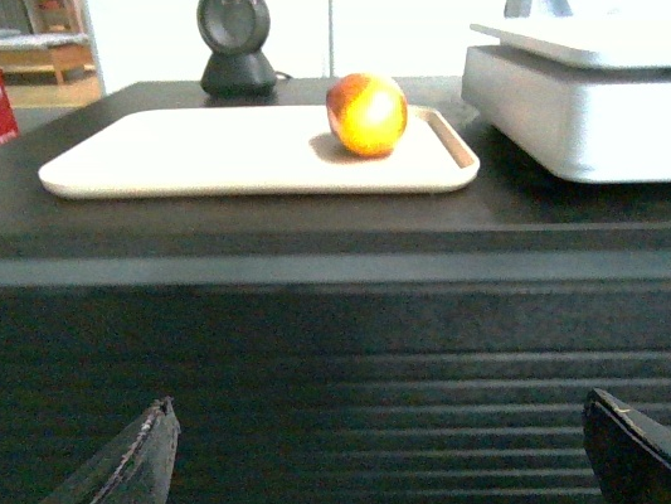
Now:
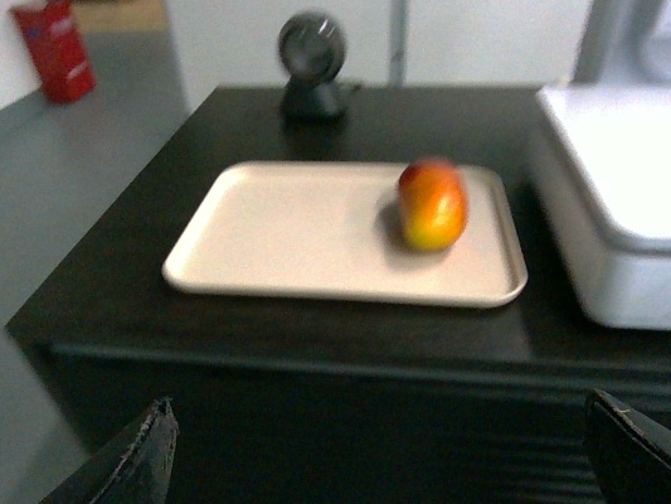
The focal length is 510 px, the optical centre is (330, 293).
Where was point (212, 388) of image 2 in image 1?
[97, 307]
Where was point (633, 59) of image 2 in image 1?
[557, 3]
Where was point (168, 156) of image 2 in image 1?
[72, 119]
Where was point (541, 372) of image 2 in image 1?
[512, 239]
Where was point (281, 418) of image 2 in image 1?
[191, 346]
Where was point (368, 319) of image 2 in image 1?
[297, 209]
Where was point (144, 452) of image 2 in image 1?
on the gripper
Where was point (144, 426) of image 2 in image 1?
on the gripper
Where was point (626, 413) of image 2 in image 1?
on the gripper
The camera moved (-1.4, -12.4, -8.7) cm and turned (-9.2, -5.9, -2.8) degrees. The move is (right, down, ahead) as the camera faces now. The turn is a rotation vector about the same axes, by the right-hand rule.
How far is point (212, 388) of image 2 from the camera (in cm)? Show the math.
In image 1: (97, 307)
Lens distortion: small
Corrected for the turn = (97, 307) rotated by (9.2, 5.9, 2.8) degrees = (158, 216)
Disparity in y = 216 - 388 = -172 px
Pixels from centre = 216 - 293 = -77 px
Depth = (focal length * move down - pixels from centre * move ahead) / disparity = (510 * (-12.4) - (-77) * (-8.7)) / (-172) = (-6324 - 669.9) / (-172) = -6993.9 / (-172) = 40.7 cm
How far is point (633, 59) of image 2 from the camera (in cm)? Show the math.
In image 1: (557, 3)
Lens distortion: small
Corrected for the turn = (557, 3) rotated by (9.2, 5.9, 2.8) degrees = (674, -124)
Disparity in y = -124 - 59 = -183 px
Pixels from centre = -124 - 293 = -417 px
Depth = (focal length * move down - pixels from centre * move ahead) / disparity = (510 * (-12.4) - (-417) * (-8.7)) / (-183) = (-6324 - 3627.9) / (-183) = -9951.9 / (-183) = 54.4 cm
